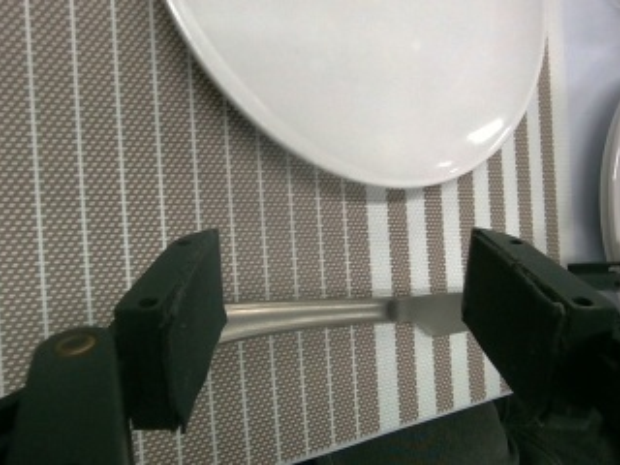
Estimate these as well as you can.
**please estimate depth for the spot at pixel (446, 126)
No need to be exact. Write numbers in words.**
Twenty centimetres

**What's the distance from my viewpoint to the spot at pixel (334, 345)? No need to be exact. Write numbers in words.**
Eighteen centimetres

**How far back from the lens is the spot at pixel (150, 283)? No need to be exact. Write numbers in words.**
Seven centimetres

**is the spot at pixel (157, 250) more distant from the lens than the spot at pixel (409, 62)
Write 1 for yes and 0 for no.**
0

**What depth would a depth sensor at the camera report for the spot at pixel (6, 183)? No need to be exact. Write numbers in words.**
Thirteen centimetres

